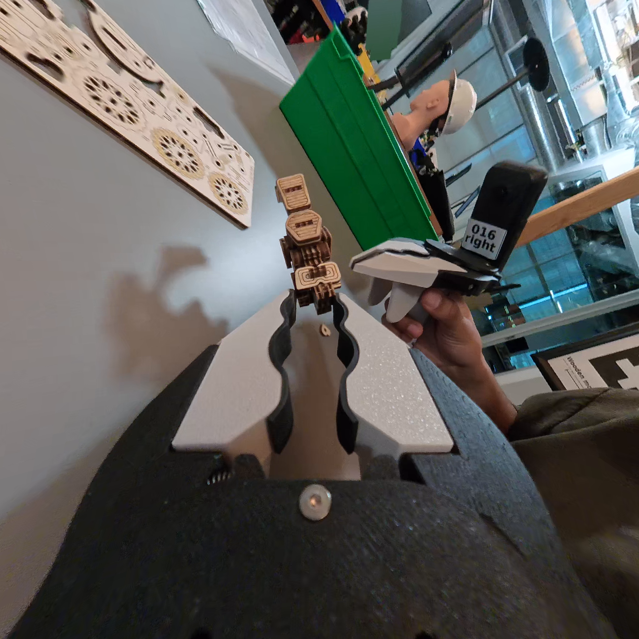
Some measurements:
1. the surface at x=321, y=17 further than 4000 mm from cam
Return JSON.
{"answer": false}
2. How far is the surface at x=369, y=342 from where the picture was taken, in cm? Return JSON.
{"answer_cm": 9.7}
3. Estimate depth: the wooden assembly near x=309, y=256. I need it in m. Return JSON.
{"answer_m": 0.143}
